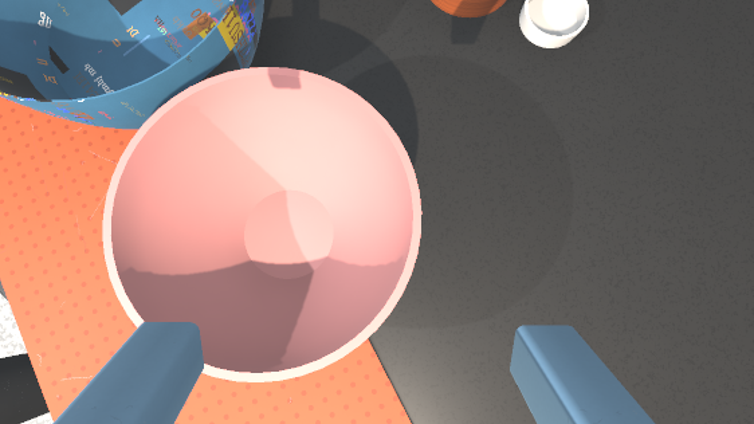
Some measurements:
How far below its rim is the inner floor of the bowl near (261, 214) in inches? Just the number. 3.2
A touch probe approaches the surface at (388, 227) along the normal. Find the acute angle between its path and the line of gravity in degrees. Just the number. 61
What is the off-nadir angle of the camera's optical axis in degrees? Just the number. 11
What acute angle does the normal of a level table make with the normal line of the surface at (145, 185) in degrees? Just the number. 71
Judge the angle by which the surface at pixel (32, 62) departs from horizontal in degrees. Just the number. 70
